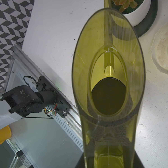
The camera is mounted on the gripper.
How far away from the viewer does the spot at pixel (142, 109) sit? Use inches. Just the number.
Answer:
10.1
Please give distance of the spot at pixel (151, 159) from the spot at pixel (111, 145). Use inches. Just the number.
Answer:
13.5
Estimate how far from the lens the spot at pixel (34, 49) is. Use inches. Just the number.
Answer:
18.2
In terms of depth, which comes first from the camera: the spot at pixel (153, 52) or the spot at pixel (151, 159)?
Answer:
spot at pixel (153, 52)
